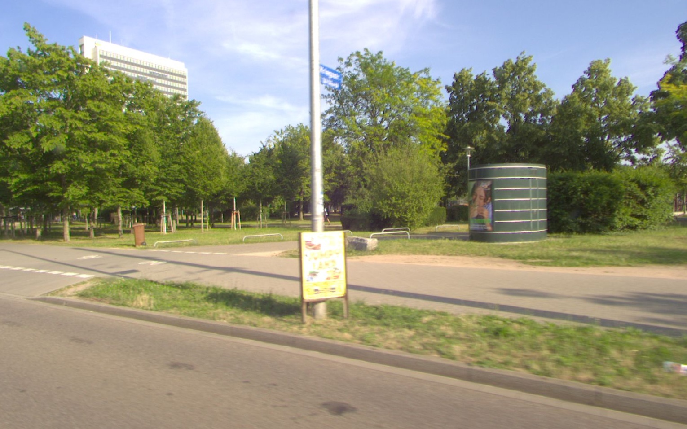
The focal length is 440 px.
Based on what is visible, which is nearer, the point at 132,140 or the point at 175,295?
the point at 175,295

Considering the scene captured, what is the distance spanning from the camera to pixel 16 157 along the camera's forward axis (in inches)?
869

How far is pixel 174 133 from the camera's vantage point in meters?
32.2

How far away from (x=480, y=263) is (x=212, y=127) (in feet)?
77.3

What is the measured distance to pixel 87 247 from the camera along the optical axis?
58.3ft

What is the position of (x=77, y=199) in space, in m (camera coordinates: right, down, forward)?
(-13.25, -0.74, 21.58)

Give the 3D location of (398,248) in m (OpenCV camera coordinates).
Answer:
(1.78, 1.07, 14.44)

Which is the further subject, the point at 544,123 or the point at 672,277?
the point at 544,123

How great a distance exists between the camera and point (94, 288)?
905 cm

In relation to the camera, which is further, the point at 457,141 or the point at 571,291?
the point at 457,141

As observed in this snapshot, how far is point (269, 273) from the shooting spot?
10.1m

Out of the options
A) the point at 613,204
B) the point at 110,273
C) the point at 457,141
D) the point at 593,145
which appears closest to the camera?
the point at 110,273

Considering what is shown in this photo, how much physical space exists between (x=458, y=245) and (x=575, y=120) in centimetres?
2712

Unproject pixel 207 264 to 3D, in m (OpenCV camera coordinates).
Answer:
(-3.74, 1.31, 11.97)

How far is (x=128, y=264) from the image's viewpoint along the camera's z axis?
1235cm

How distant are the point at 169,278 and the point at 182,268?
4.68 ft

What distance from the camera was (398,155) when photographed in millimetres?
26733

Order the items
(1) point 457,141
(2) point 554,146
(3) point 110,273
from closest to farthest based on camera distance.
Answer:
(3) point 110,273 → (2) point 554,146 → (1) point 457,141

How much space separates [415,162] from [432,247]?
11.7m

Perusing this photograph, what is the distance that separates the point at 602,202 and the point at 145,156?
21.9 meters

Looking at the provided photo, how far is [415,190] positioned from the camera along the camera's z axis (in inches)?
988

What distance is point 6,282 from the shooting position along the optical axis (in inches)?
403

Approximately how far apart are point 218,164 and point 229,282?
70.6 feet
